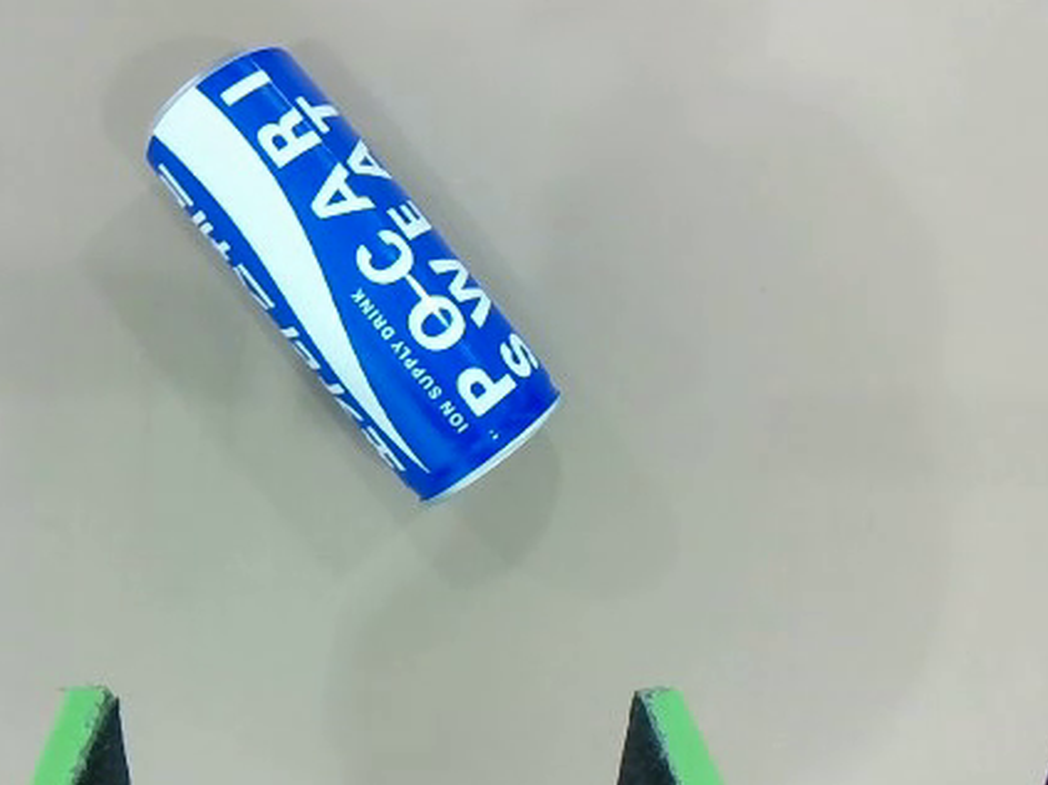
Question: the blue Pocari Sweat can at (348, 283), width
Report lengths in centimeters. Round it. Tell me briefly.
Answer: In reality, the blue Pocari Sweat can at (348, 283) is 5cm wide.

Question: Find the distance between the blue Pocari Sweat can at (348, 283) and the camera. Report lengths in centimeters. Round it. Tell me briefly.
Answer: The distance between the lens and the blue Pocari Sweat can at (348, 283) is 23cm.

